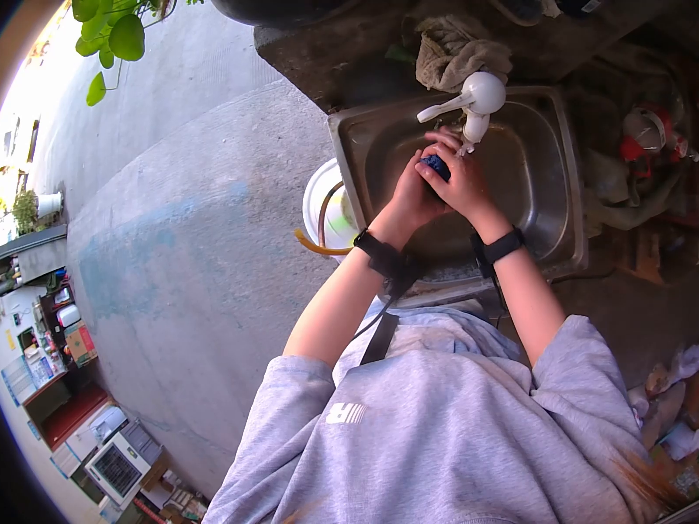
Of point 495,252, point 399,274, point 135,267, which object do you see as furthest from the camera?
point 135,267

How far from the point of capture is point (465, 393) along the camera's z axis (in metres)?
0.21

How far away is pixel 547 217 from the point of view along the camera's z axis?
45.7cm

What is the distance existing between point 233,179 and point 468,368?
1566 millimetres

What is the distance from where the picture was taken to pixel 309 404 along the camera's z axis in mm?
238

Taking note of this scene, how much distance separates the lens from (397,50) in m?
0.22

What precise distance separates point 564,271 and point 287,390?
526 millimetres

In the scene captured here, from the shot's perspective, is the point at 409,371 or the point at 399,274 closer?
the point at 409,371

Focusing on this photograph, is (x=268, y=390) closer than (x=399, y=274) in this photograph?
Yes

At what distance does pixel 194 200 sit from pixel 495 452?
74.61 inches

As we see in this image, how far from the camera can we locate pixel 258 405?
237 mm

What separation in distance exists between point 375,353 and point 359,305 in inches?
4.46

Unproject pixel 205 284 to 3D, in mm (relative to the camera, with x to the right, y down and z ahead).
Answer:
(-983, 149, 1635)

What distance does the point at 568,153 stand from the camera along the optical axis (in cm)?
34.7

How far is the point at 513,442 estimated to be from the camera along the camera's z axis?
0.14m

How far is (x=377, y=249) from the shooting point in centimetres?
32.6

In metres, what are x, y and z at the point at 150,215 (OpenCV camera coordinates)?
(-1.604, -0.352, 1.689)

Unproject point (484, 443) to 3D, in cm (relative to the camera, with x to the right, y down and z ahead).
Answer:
(9.3, 13.5, 14.5)

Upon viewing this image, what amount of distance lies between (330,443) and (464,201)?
308 millimetres

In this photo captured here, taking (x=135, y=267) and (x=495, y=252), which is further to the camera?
(x=135, y=267)

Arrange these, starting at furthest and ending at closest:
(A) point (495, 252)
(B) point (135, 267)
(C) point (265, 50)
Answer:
(B) point (135, 267), (A) point (495, 252), (C) point (265, 50)

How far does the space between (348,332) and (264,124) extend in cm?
147.4

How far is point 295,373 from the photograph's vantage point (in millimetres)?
268
